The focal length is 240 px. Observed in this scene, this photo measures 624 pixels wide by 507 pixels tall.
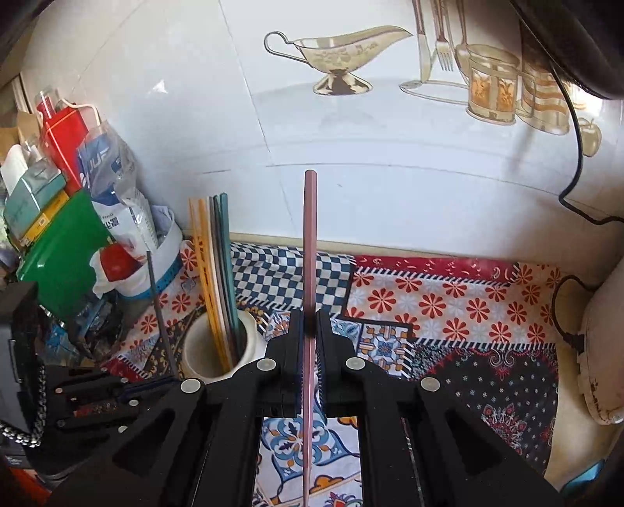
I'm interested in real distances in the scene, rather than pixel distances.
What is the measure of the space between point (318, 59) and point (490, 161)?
18.4 cm

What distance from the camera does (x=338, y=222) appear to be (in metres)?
0.301

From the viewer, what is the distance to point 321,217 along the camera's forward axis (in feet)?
0.991

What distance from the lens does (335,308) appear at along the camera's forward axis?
1.016 ft

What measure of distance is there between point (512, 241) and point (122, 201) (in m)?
0.507

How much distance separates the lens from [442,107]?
0.498 feet

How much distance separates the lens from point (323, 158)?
0.780 feet

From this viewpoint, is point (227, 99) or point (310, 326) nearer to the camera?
point (310, 326)

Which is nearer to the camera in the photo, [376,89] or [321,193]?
[376,89]

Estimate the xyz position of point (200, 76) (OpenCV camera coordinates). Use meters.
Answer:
(-0.115, -0.199, 0.190)

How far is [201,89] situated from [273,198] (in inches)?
6.67

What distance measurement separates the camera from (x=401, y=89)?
155 mm

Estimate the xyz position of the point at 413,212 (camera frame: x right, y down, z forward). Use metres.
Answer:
(0.122, -0.051, 0.249)

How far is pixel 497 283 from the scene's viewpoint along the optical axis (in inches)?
10.12

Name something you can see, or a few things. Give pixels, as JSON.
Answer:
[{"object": "pink chopstick", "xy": [309, 242]}]

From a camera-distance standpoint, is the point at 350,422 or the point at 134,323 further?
the point at 134,323

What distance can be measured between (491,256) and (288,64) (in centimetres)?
32.0

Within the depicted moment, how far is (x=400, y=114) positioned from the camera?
0.173 meters
